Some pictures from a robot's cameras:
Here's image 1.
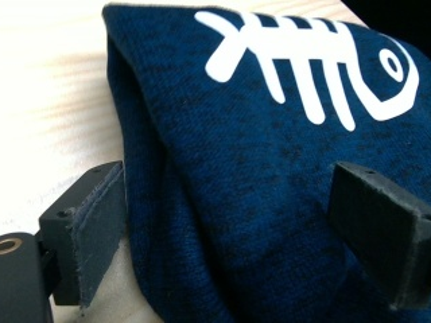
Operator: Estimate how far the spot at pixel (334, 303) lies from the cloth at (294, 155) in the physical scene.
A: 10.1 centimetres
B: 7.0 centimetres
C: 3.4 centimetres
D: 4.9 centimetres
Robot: D
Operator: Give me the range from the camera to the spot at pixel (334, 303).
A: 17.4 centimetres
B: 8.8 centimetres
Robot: B
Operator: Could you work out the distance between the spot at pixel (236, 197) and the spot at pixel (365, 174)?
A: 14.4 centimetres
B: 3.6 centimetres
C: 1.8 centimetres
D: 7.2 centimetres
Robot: B
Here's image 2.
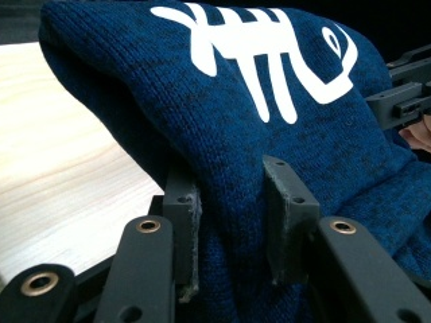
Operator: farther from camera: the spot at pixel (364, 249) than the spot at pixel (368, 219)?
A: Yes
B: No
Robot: B
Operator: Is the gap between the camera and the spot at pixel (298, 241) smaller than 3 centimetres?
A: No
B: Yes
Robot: A
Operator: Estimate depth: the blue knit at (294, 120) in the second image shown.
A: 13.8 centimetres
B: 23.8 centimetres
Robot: A
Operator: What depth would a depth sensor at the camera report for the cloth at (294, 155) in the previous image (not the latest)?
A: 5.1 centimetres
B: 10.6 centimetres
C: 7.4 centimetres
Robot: B
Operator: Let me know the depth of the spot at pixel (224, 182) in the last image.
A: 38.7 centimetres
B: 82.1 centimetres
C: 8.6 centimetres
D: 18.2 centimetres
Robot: C
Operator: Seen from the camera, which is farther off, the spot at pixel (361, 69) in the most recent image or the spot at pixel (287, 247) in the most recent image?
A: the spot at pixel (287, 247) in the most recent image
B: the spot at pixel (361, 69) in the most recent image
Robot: B
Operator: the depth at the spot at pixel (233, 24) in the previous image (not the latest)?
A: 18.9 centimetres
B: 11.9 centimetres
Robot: B
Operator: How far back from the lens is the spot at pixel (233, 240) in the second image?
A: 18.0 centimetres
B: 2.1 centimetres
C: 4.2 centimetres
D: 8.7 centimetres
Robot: D
